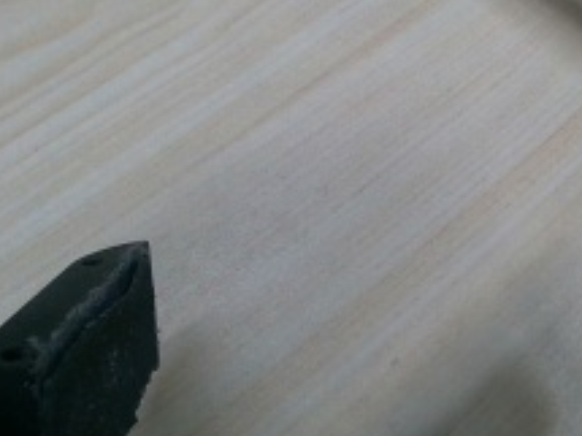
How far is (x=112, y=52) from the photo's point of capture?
146mm

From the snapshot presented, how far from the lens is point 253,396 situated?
110mm

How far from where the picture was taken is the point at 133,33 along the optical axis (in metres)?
0.148

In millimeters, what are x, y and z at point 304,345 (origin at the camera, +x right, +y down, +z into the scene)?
(3, 25, 114)

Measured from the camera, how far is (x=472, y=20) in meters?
0.152

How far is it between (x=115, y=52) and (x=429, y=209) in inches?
3.29

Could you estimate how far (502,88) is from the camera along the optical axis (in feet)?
0.466

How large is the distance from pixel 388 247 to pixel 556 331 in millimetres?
38

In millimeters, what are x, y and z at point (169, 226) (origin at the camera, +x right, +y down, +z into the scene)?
(-25, 2, 125)

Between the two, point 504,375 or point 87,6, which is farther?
point 87,6

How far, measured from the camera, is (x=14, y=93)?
0.459ft

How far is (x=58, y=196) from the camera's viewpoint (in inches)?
5.05

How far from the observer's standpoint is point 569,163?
13.3 centimetres

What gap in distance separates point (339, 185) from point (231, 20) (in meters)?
0.054

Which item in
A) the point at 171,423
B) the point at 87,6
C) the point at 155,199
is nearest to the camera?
the point at 171,423

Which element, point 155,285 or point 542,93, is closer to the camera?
point 155,285

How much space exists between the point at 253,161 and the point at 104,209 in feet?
0.109

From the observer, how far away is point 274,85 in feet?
0.465

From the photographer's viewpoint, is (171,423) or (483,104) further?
(483,104)

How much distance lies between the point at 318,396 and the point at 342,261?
0.092 feet

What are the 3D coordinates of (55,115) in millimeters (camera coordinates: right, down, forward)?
(-53, -23, 137)

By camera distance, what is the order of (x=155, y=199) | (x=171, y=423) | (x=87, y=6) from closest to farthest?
(x=171, y=423), (x=155, y=199), (x=87, y=6)

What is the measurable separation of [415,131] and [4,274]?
0.305ft
